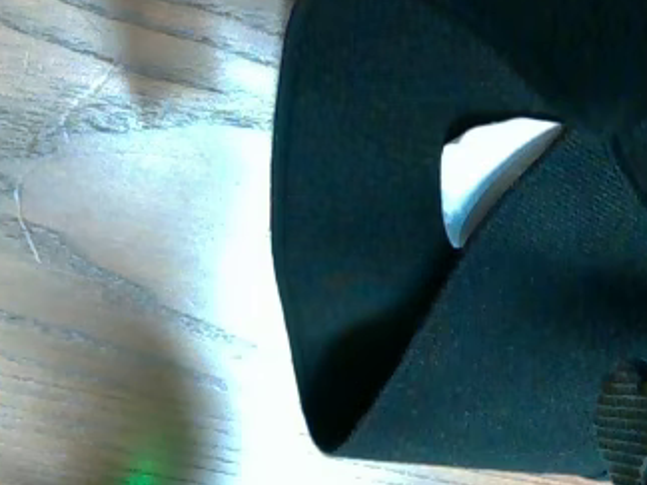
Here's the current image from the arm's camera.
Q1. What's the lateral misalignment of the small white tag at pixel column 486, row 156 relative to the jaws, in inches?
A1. 1.7 in to the right to line up with the small white tag at pixel column 486, row 156.

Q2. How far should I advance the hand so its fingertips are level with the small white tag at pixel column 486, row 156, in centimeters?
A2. 5.8 cm.

